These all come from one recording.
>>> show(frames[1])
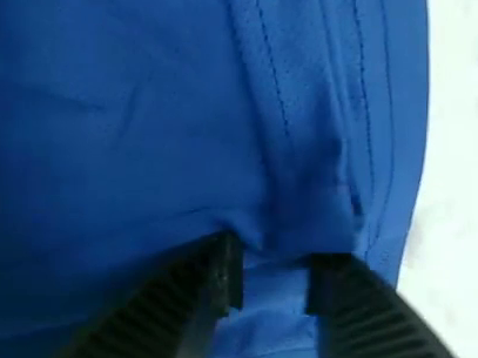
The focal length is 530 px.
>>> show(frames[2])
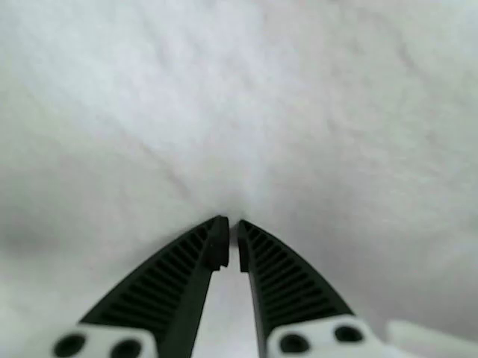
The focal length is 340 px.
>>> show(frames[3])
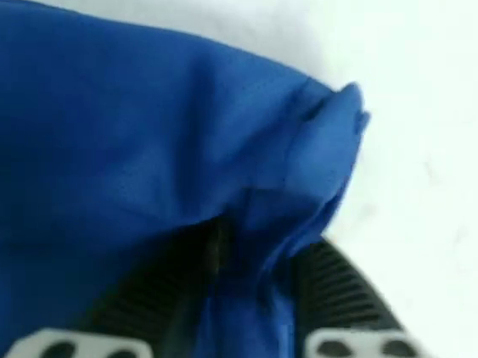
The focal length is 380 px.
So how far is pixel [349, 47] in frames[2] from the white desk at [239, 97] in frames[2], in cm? Roughly 4.7 cm in a straight line.
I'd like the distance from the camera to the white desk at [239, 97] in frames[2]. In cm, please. Somewhere near 13.8 cm.
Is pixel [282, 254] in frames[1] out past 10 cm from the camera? Yes
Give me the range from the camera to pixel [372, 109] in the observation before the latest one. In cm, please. The depth is 14.2 cm.
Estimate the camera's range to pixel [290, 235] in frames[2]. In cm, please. Somewhere near 16.3 cm.
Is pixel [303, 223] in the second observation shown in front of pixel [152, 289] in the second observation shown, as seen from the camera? No
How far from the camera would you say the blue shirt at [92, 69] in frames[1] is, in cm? Around 13.2 cm.
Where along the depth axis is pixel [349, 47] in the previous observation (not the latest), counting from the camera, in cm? Around 13.3 cm.
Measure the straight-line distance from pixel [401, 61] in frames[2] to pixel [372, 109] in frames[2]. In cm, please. That's roughly 2.1 cm.
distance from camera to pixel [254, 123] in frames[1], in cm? Pixel [254, 123] in frames[1] sits about 13.3 cm away.
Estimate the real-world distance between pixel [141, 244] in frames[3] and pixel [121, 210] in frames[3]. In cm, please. About 1.4 cm, straight-line.
